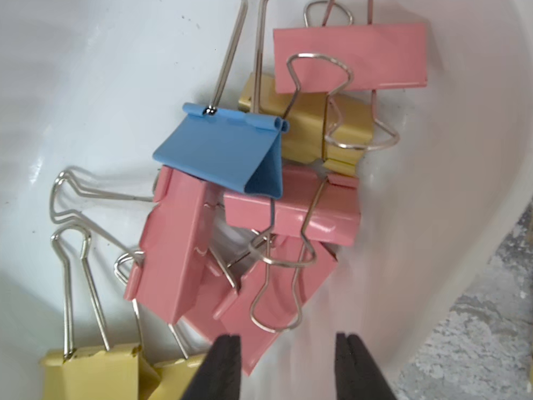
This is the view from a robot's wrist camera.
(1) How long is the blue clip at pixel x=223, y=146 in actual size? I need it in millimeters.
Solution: 44mm.
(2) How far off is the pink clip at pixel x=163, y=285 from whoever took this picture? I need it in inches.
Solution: 5.5in.
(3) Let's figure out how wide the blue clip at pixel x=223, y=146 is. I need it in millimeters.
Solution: 27mm.
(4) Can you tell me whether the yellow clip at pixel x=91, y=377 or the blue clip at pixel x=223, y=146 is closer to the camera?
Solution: The blue clip.
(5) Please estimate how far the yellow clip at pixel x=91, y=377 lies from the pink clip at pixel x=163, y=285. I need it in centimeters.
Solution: 6.3cm.
